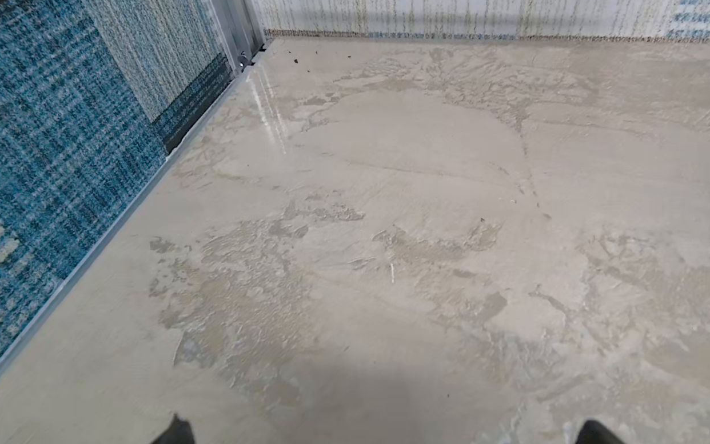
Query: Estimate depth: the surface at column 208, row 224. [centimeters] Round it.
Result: 26
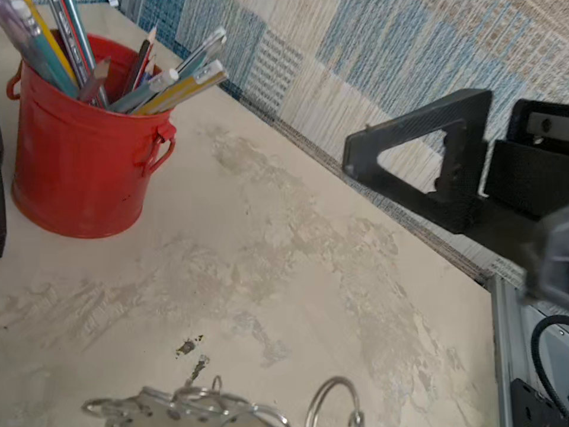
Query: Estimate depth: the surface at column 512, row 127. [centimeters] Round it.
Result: 18
